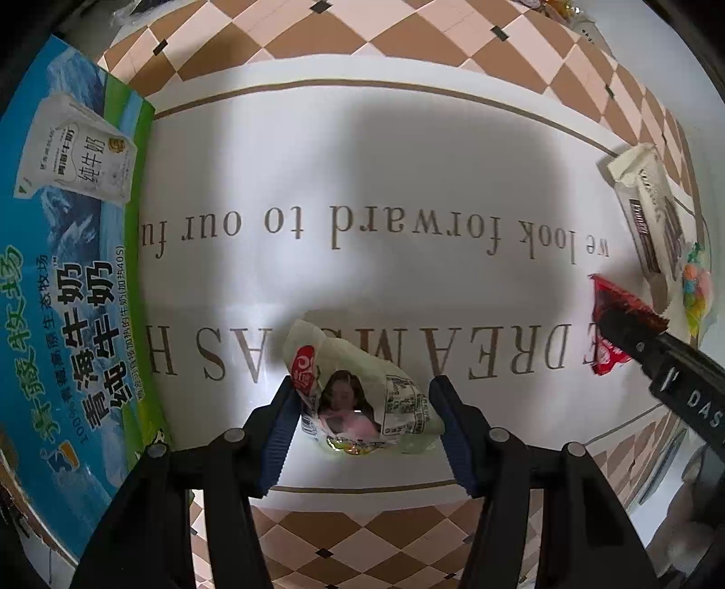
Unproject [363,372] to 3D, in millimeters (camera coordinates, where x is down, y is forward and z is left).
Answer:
(24, 102, 0)

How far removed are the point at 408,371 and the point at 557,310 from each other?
86 millimetres

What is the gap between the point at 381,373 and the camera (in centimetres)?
10.3

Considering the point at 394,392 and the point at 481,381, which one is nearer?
the point at 394,392

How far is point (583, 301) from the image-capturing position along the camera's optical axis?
0.396ft

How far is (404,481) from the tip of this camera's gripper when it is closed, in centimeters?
6.5

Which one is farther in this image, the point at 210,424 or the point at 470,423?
the point at 210,424

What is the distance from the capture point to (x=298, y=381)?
4.00 inches

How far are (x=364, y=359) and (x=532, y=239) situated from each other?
97mm

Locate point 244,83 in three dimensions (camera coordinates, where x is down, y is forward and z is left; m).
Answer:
(-0.109, 0.092, 0.058)

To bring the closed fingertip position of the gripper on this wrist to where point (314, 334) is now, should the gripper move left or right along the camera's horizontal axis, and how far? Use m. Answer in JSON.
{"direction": "left", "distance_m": 0.019}

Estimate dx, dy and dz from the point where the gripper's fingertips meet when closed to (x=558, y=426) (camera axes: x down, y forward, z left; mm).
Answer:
(41, 3, -125)

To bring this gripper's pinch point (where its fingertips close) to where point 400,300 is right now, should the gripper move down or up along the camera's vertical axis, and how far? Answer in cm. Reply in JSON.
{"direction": "up", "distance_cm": 3.8}

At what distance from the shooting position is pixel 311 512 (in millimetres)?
131

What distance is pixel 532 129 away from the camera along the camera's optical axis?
0.104 meters

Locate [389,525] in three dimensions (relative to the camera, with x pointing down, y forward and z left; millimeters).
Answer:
(138, 137, -16)

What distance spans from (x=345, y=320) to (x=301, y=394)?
0.035 m

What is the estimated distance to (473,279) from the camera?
115mm

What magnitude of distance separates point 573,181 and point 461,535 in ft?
0.804

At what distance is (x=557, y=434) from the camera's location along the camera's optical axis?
135 millimetres

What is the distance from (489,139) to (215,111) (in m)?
0.132

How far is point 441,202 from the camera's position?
0.357ft

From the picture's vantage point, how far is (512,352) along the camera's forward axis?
0.122 m

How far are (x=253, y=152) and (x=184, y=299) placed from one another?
0.072 m
